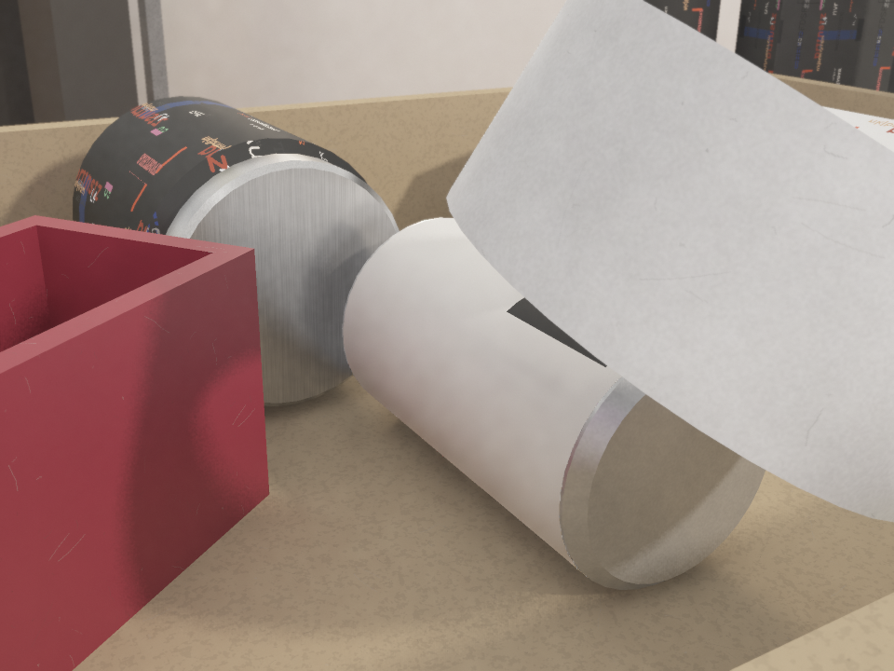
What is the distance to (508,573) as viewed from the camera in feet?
0.831

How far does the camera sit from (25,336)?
0.278 metres

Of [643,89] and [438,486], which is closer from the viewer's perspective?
[643,89]

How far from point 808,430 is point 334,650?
0.123m

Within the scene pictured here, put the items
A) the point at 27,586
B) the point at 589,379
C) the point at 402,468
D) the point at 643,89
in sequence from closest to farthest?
the point at 643,89 < the point at 27,586 < the point at 589,379 < the point at 402,468

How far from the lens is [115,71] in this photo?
10.122 ft

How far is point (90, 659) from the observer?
0.727ft

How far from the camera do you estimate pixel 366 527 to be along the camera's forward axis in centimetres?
27.2

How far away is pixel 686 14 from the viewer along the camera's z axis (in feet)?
1.982

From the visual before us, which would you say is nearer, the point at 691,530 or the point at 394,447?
the point at 691,530

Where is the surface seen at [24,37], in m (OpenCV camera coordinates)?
(-1.315, -0.926, 3.106)

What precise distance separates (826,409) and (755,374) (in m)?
0.012

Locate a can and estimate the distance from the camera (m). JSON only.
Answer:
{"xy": [537, 414], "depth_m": 0.230}

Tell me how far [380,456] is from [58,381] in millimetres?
126

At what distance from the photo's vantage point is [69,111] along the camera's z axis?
3027 millimetres

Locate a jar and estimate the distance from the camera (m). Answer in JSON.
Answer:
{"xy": [249, 204], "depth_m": 0.298}

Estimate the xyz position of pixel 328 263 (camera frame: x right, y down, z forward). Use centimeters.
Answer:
(-3.8, -2.3, 31.9)

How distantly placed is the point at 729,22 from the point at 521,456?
329.1 cm

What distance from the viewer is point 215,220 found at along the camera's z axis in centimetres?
29.4
